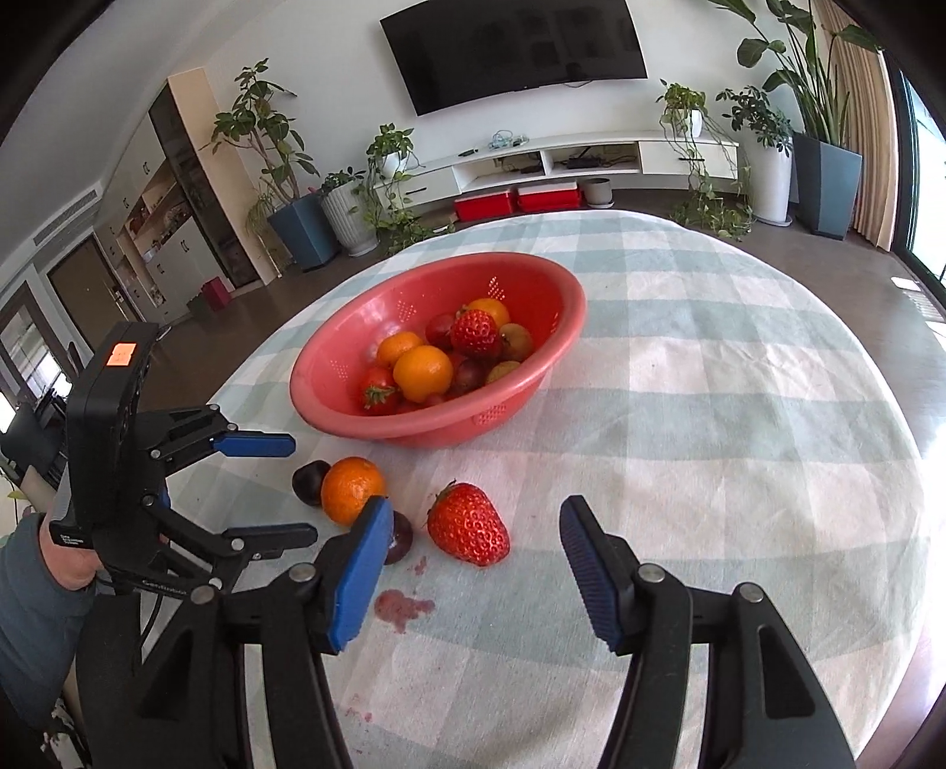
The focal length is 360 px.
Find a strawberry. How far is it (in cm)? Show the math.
Location: (469, 524)
Edges: (440, 490), (493, 564)
Size in the image = sqrt((493 - 440)**2 + (564 - 490)**2) = 91 px
Real size ~ 4.2 cm
Depth = focal length * real size / size in the image = 360 * 4.2 / 91 = 16.6 cm
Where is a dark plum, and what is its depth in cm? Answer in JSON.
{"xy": [309, 474], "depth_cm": 21.2}
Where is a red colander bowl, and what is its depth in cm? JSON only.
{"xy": [514, 385], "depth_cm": 15.3}
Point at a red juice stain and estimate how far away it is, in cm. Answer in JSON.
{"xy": [404, 608], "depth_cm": 15.6}
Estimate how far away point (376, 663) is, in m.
0.140
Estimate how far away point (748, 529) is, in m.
0.129
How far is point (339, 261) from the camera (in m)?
2.583
